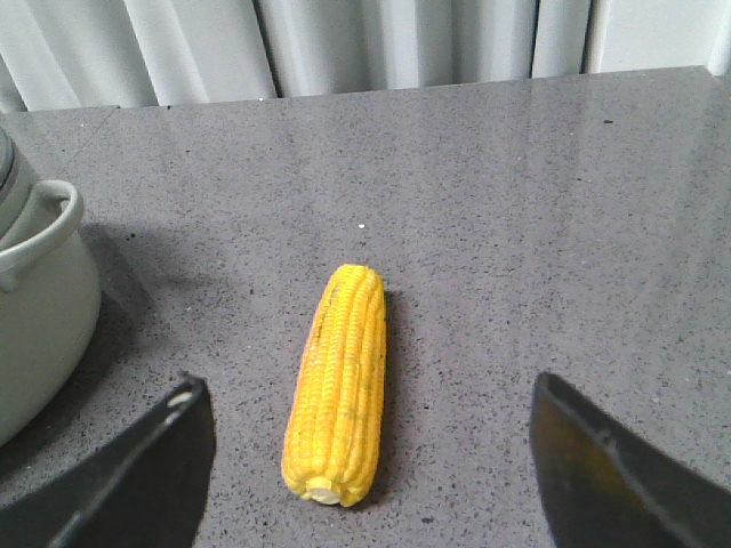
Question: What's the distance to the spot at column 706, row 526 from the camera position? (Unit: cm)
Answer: 6.5 centimetres

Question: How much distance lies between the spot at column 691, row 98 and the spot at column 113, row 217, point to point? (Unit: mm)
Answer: 575 millimetres

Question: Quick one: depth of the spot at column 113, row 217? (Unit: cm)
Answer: 52.9 centimetres

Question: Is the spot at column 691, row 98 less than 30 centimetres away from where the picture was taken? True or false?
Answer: False

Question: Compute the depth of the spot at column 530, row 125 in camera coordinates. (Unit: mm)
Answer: 564 millimetres

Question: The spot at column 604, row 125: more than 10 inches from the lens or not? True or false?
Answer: True

